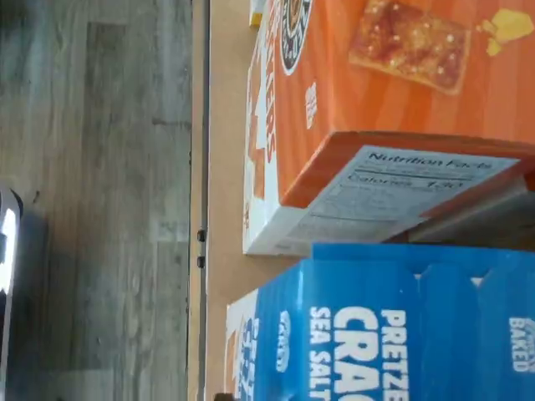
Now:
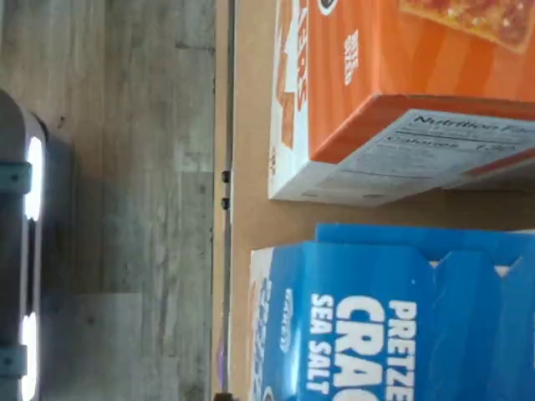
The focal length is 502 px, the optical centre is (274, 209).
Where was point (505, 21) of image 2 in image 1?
[439, 69]
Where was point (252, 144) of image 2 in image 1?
[226, 201]
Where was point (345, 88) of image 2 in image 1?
[307, 132]
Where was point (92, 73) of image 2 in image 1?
[69, 148]
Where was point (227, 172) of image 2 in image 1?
[203, 231]
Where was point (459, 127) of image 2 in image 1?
[408, 163]
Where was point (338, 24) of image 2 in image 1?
[299, 81]
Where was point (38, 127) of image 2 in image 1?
[14, 200]
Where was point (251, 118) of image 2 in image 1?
[225, 177]
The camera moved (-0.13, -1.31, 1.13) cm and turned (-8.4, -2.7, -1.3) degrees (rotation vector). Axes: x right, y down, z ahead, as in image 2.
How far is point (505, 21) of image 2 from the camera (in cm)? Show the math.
Same point in image 1: (439, 69)
Lens distortion: small
Without the rotation = (439, 69) rotated by (8.4, 2.7, 1.3) degrees = (480, -13)
Parallax in y = -13 − 21 = -34 px
Pixels from centre = -13 − 209 = -222 px
Depth = (focal length × move down − pixels from centre × move ahead) ÷ parallax = (502 × (-1.31) − (-222) × 1.13) ÷ (-34) = (-657.62 − (-250.86)) ÷ (-34) = -406.76 ÷ (-34) = 12.0 cm
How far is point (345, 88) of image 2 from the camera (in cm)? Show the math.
Same point in image 1: (307, 132)
Lens distortion: small
Without the rotation = (307, 132) rotated by (8.4, 2.7, 1.3) degrees = (335, 55)
Parallax in y = 55 − 88 = -33 px
Pixels from centre = 55 − 209 = -154 px
Depth = (focal length × move down − pixels from centre × move ahead) ÷ parallax = (502 × (-1.31) − (-154) × 1.13) ÷ (-33) = (-657.62 − (-174.02)) ÷ (-33) = -483.6 ÷ (-33) = 14.7 cm
